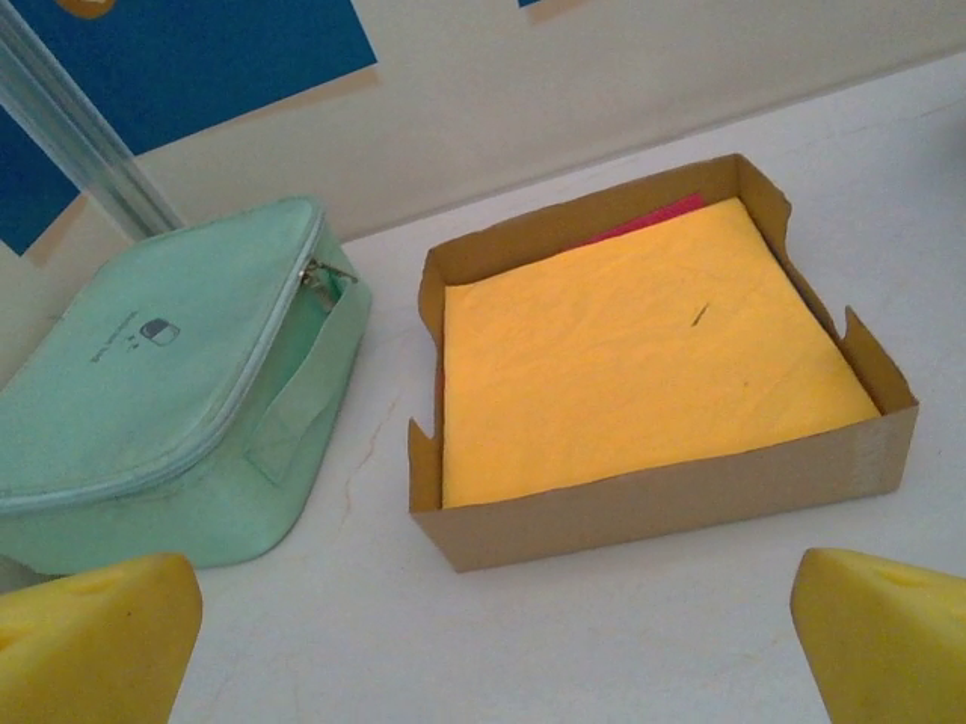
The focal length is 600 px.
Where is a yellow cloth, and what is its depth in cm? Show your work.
Position in the image: (658, 346)
Endpoints: (445, 401), (806, 307)
Apparent size = √((806 − 445)² + (401 − 307)²) = 373 px
Physical size ≈ 20.0 cm
Depth = focal length × physical size / apparent size = 600 × 20.0 / 373 = 32.2 cm
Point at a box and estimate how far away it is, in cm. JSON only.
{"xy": [853, 460], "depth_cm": 23.3}
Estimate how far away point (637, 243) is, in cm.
38.2
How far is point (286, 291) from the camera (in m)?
0.37
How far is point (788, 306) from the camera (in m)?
0.31
